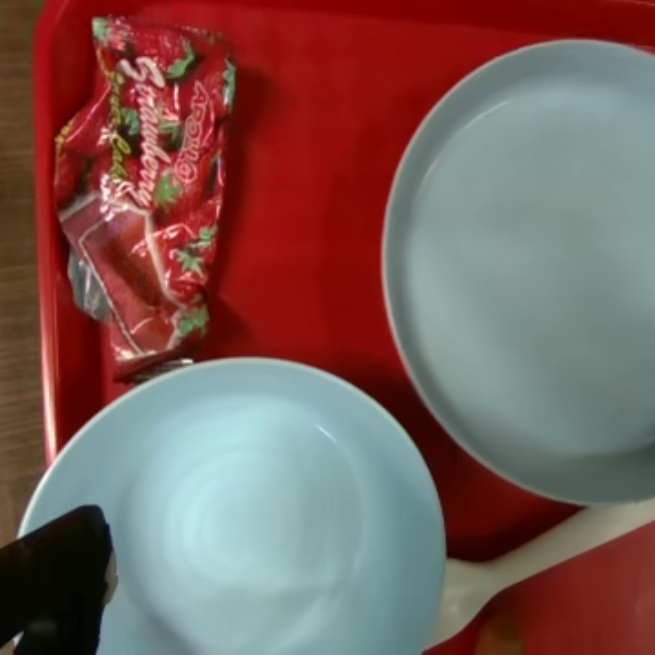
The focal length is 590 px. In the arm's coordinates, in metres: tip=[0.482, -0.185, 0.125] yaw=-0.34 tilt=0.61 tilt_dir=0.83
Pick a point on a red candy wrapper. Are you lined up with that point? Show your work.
Red candy wrapper: pixel (146, 182)
Going straight down, the gripper lands at: (308, 452)
Error right in the picture ~ -0.059 m
Error up in the picture ~ 0.093 m
Picture right, in the arm's axes = (cos(yaw), sin(yaw)) = (cos(-0.34), sin(-0.34)) = (0.943, -0.333)
Picture up, in the arm's axes = (-sin(yaw), cos(yaw)) = (0.333, 0.943)
Move = error right * picture right + error up * picture up = -0.059 * (0.943, -0.333) + 0.093 * (0.333, 0.943) = (-0.025, 0.107) m
Target = tip + move = (0.482, -0.185) + (-0.025, 0.107) = (0.457, -0.078) m
Distance to move = sqrt((-0.025)**2 + 0.107**2) = 0.110 m
Lined up (within 0.02 m)? 0.110 >= 0.02, so no
